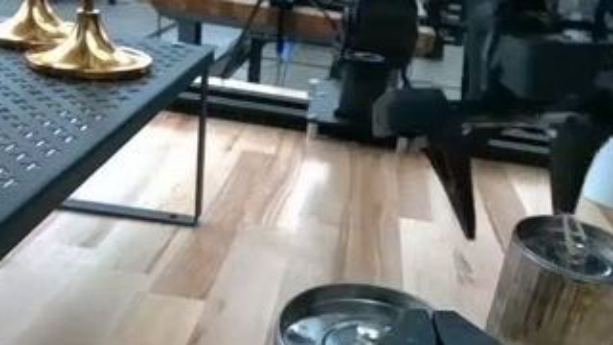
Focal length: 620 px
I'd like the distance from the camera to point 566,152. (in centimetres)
41.8cm.
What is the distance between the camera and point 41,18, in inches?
16.7in.
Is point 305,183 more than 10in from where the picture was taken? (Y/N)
Y.
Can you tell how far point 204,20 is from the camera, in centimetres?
202.2cm.
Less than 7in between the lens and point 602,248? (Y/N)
N.
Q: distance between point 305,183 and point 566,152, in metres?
0.260m.
